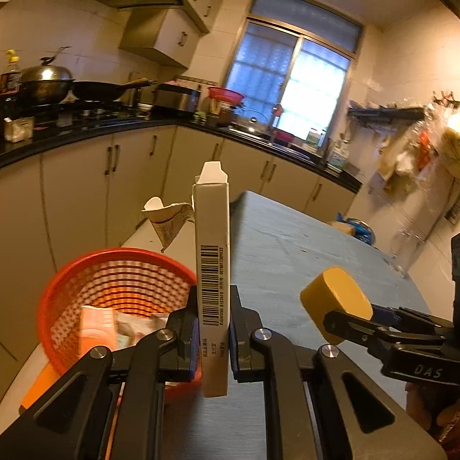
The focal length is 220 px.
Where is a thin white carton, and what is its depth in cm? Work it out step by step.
Pixel: (212, 269)
Edges: (197, 280), (230, 279)
Apparent span = sqrt((230 - 197)^2 + (280 - 279)^2) = 33 px
True span: about 1.3 cm
Distance from the camera = focal length * true span / apparent span = 220 * 1.3 / 33 = 8.7 cm
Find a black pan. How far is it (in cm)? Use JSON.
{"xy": [99, 90], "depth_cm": 75.0}
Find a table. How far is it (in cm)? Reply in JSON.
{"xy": [286, 248], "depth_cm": 43.3}
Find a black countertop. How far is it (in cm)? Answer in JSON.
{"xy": [81, 136], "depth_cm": 58.1}
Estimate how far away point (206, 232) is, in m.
0.081
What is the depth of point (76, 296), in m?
0.240
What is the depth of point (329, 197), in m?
1.457
